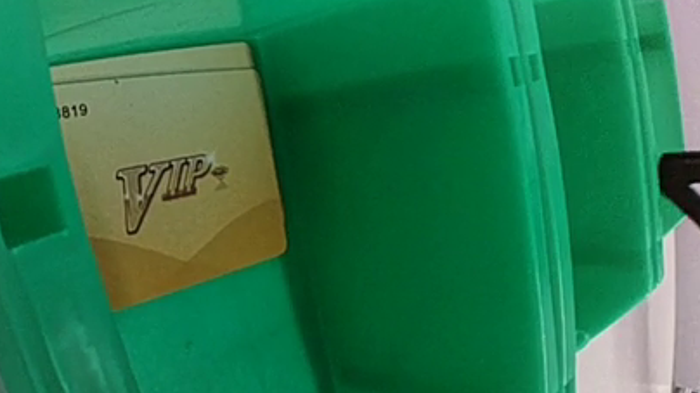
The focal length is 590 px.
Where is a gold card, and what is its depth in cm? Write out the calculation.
Location: (167, 130)
Opposite edges: (149, 53), (198, 282)
Size in the image = sqrt((198 - 149)**2 + (282 - 53)**2) = 234 px
True size ~ 5.9 cm
Depth = focal length * true size / size in the image = 590 * 5.9 / 234 = 14.9 cm
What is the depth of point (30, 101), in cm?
6.2
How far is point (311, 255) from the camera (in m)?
0.19
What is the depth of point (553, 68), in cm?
23.3
